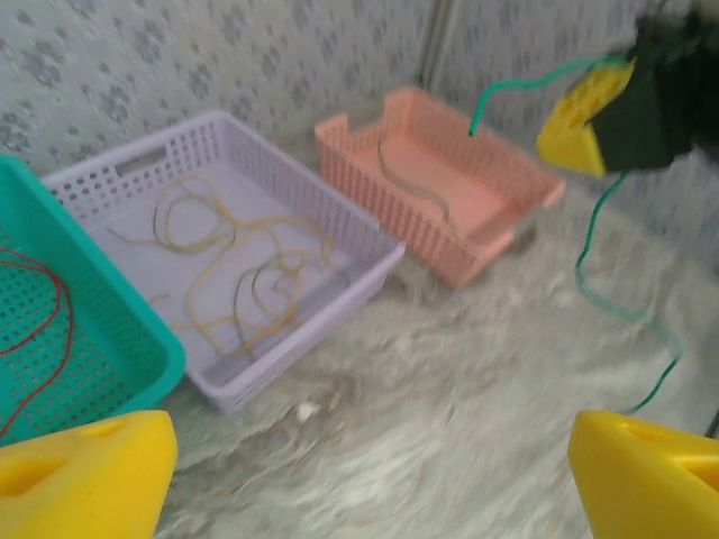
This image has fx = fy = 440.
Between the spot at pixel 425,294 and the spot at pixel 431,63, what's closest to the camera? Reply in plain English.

The spot at pixel 425,294 is the nearer one.

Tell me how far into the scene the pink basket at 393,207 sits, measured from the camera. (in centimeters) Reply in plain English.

Maybe 55.4 centimeters.

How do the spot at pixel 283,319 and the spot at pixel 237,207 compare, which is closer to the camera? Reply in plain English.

Closer: the spot at pixel 283,319

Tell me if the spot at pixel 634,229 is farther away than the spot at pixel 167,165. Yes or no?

yes

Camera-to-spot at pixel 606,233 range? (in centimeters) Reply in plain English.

About 67.4 centimeters.

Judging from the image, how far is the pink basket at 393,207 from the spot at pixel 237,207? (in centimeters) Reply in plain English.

approx 21.2 centimeters

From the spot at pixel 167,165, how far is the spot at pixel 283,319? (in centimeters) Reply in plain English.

Straight line: 26.9 centimeters.

